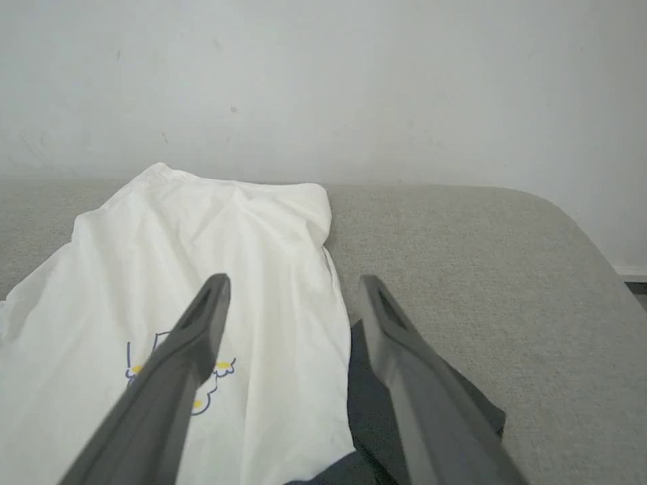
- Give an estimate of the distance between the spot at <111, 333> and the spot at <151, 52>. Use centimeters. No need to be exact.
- approx 40 centimeters
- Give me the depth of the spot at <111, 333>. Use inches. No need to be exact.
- That's 10 inches.
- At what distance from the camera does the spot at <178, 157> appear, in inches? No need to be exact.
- Around 22 inches.
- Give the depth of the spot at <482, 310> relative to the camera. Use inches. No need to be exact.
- Around 12 inches.
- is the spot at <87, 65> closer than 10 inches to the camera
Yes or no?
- No
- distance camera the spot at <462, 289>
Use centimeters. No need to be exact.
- Close to 31 centimeters.
